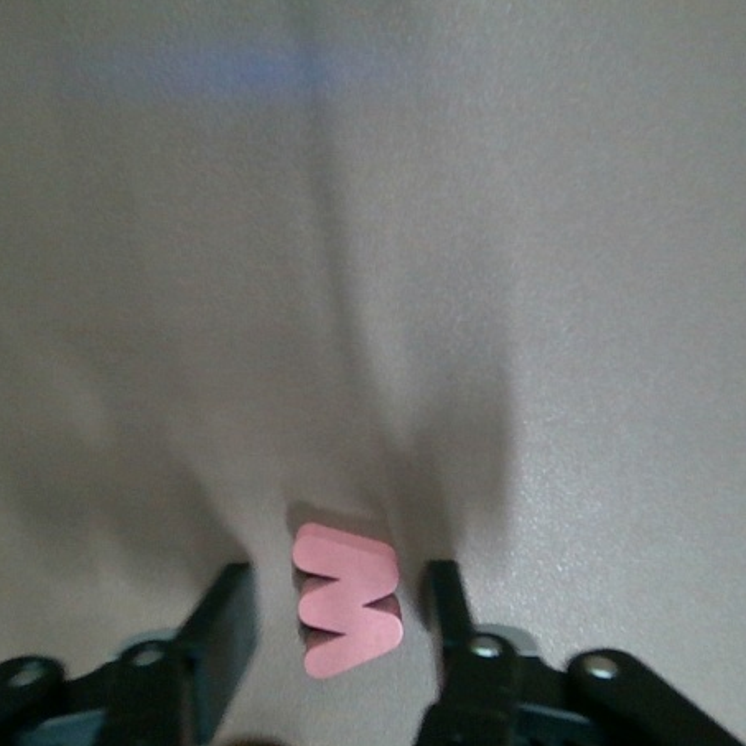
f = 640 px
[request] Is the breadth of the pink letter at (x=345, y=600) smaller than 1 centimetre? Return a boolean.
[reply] False
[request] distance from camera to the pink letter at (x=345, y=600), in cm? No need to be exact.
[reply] 15 centimetres.
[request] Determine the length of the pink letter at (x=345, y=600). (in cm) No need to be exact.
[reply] 3 centimetres.
